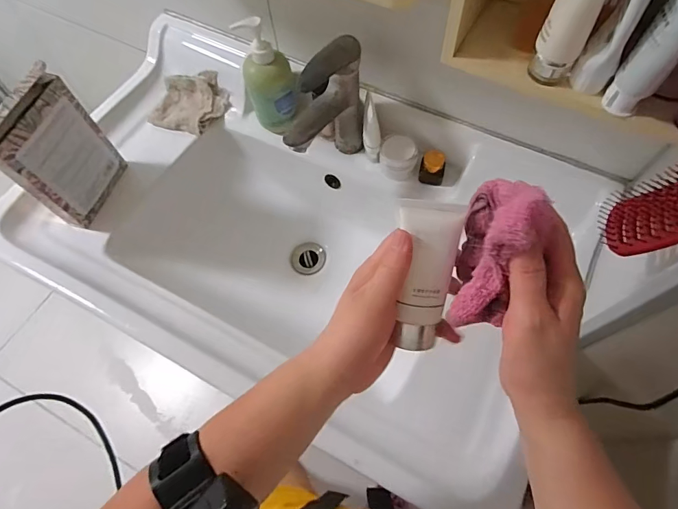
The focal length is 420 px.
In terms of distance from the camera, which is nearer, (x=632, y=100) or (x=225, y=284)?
(x=632, y=100)

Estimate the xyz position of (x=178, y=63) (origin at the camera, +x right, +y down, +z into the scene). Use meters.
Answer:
(-0.278, -0.333, 0.736)

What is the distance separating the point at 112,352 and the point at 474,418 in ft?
3.992

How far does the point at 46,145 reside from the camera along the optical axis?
0.540 metres

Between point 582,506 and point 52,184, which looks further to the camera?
point 52,184

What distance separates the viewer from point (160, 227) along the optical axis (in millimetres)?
691

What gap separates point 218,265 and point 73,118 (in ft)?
1.008

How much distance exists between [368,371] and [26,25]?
1548 millimetres

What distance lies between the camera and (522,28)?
39.3 centimetres

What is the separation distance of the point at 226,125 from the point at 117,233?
0.243 meters

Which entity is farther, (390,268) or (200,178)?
(200,178)

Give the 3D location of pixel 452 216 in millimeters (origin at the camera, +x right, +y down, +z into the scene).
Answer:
(86, -29, 310)

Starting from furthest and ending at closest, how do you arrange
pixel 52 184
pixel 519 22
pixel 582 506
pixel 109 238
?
pixel 109 238, pixel 52 184, pixel 519 22, pixel 582 506

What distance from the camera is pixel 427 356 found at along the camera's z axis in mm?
535

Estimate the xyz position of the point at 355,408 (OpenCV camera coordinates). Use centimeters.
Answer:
(2.3, 19.1, 53.3)

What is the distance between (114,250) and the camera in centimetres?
64.9

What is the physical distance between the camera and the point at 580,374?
25.11 inches

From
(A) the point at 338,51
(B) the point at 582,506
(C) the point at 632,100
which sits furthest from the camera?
(A) the point at 338,51

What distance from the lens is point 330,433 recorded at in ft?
1.708

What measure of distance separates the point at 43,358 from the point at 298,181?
109.3 cm

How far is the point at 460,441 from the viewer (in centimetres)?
48.9

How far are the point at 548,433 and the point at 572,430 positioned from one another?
0.015 meters

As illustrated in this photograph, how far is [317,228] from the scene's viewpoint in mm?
801
